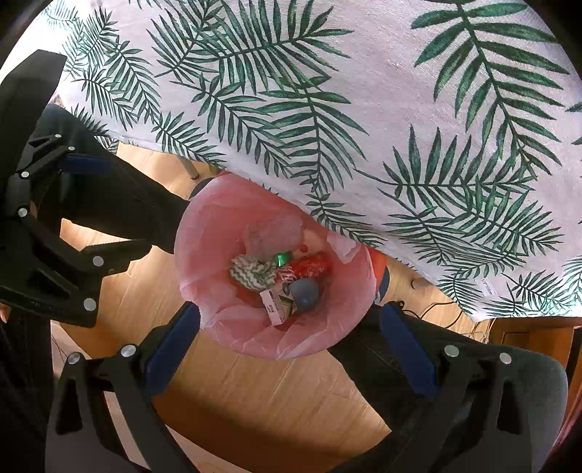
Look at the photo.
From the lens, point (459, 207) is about 13.3 cm away.
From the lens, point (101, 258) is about 10.1 cm away.
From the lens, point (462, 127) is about 8.0 cm away.
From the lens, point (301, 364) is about 55.7 cm away.
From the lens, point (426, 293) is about 60.1 cm away.
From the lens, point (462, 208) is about 13.2 cm away.
